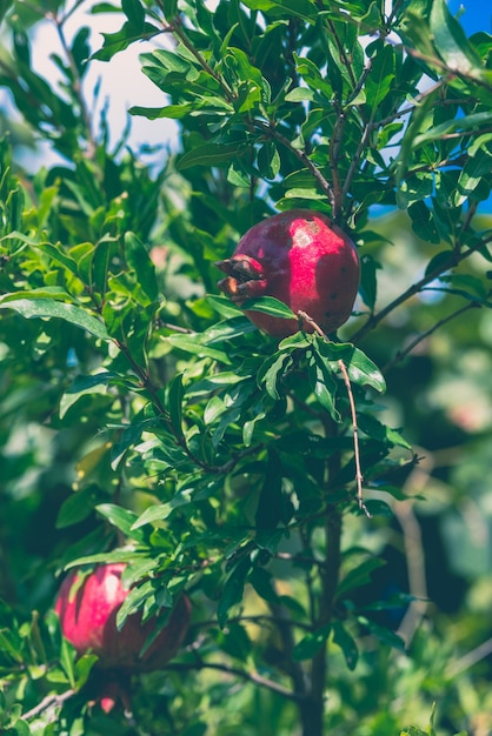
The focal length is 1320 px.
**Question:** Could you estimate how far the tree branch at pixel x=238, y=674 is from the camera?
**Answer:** 1.079 m.

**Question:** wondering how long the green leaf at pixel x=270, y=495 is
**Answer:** 0.054 m.

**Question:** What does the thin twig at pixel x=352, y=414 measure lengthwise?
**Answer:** 0.136 m.

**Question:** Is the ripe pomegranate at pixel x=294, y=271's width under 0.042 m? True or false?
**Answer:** False.

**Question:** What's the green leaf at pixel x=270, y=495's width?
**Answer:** 0.015 m.

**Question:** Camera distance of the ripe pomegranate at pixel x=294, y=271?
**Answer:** 0.866 m.

